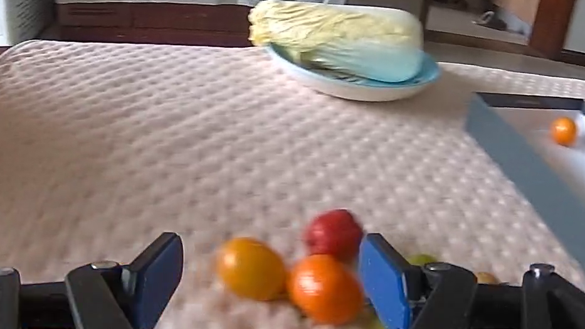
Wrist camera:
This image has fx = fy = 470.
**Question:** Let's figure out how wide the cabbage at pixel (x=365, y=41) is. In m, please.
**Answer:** approx. 0.071 m

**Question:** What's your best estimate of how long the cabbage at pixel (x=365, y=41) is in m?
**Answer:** approx. 0.198 m

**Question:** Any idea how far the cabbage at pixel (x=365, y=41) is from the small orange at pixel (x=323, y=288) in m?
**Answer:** approx. 0.332 m

